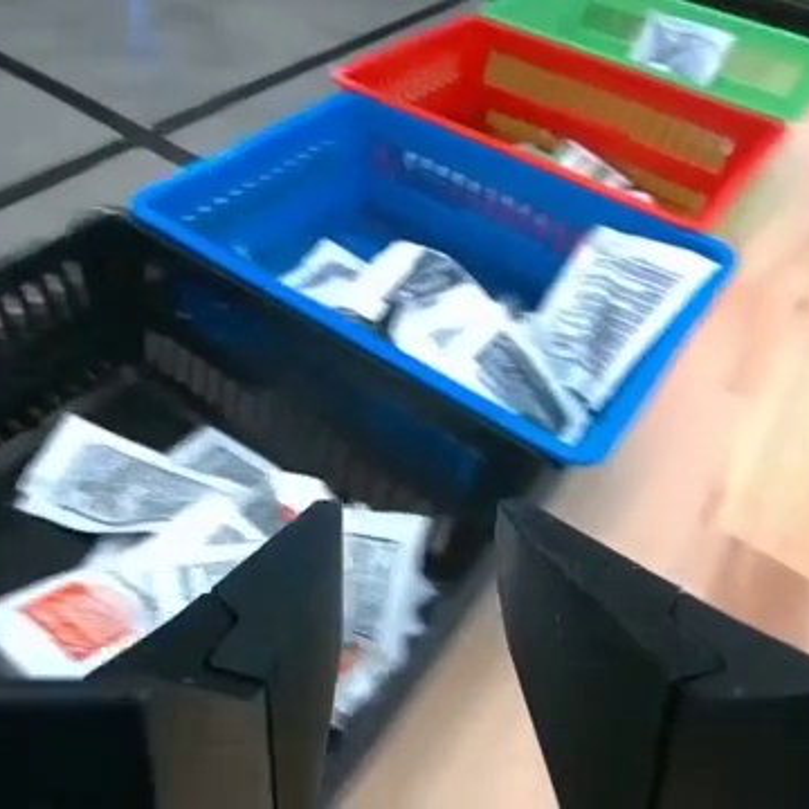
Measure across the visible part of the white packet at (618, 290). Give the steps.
Actual size ≈ 5.1 cm
Edge pixels: (554, 370), (658, 243)
Size in the image = √((658 - 554)² + (370 - 243)²) = 164 px
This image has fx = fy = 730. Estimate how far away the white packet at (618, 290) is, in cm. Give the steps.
Distance = focal length × actual size / size in the image = 730 × 5.1 / 164 = 22.7 cm
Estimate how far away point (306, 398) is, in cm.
20.6
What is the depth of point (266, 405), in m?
0.218
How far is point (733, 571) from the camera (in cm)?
21.2
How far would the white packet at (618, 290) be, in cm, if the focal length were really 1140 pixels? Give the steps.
Distance = focal length × actual size / size in the image = 1140 × 5.1 / 164 = 35.5 cm
